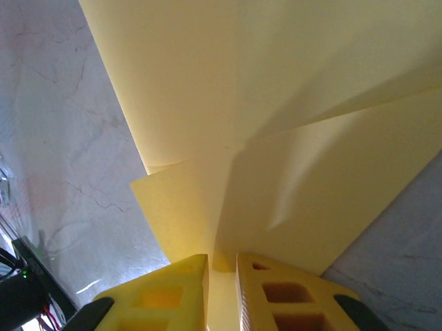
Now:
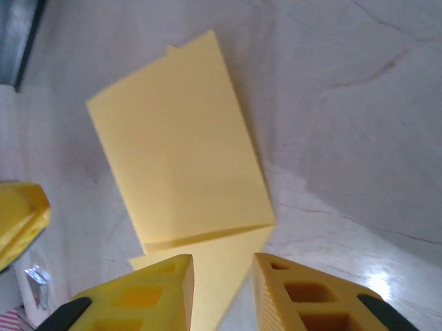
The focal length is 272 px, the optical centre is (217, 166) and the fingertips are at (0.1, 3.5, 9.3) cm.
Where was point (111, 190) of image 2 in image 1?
[78, 91]
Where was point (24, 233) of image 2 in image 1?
out of view
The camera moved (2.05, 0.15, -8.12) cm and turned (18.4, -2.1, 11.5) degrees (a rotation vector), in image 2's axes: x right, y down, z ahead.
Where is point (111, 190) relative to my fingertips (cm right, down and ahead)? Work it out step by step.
Same point in image 1: (78, 91)
Lens distortion: small
Corrected for the turn = (78, 91) rotated by (-18.4, 2.1, -11.5) degrees = (90, 207)
Parallax in x = 90 - 111 = -21 px
Pixels from centre = 90 - 217 = -127 px
Depth = (focal length · move right - pixels from centre · move ahead) / parallax = (272 · 2.05 - (-127) · (-8.12)) / (-21) = (557.6 - 1031.24) / (-21) = -473.64 / (-21) = 22.6 cm
Right of the camera = (x - centre x) · depth / focal length = (111 - 217) · 22.6 / 272 = -8.8 cm
Down from the camera = (y - centre y) · depth / focal length = (190 - 166) · 22.6 / 272 = 2.0 cm
Offset = (right, down, depth) - fingertips = (-8.8, 2.0, 22.6) - (0.1, 3.5, 9.3) = (-8.9, -1.5, 13.3) cm
Between the fingers? no
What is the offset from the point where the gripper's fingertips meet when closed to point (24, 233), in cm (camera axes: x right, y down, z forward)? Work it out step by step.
Same point in image 1: out of view, so can't triangulate
Estimated depth ≈ 14.8 cm
Right of the camera ≈ -10.7 cm
Down from the camera ≈ 3.7 cm
Offset = (right, down, depth) - fingertips = (-10.7, 3.7, 14.8) - (0.1, 3.5, 9.3) = (-10.8, 0.2, 5.5) cm
Between the fingers? no
